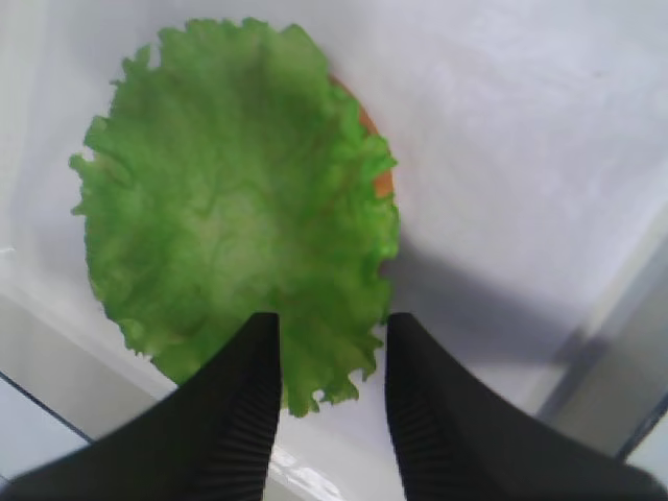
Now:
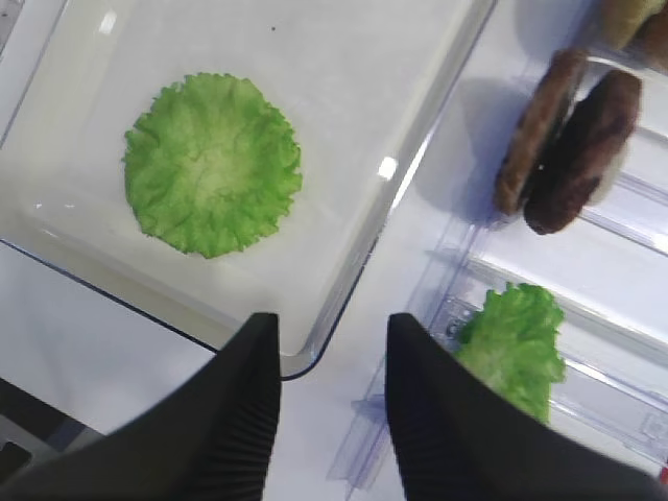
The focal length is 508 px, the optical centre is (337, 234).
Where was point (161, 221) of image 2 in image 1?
[155, 329]
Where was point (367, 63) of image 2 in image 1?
out of view
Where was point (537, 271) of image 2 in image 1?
out of view
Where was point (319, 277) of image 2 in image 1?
hidden
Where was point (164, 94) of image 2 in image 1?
[129, 74]
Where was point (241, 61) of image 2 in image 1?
out of view
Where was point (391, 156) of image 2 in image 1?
out of view
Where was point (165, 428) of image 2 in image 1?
on the gripper
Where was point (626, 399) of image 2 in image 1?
out of view
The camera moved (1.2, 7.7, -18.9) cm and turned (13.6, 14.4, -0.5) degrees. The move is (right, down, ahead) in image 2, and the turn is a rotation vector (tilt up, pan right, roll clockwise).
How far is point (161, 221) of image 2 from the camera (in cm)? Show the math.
Same point in image 1: (155, 329)
Lens distortion: small
With the camera's turn undone = (155, 329) rotated by (-13.6, -14.4, 0.5) degrees = (-34, 485)
Shift in y = 485 - 221 = 264 px
Pixels from centre = 485 - 234 = 251 px
Depth = (focal length · move down - pixels from centre · move ahead) / shift = (508 · 7.7 - 251 · (-18.9)) / 264 = (3911.6 - (-4743.9)) / 264 = 8655.5 / 264 = 32.8 cm
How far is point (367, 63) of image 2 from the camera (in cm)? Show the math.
Same point in image 1: out of view, so can't triangulate
Depth by eye ≈ 33.1 cm
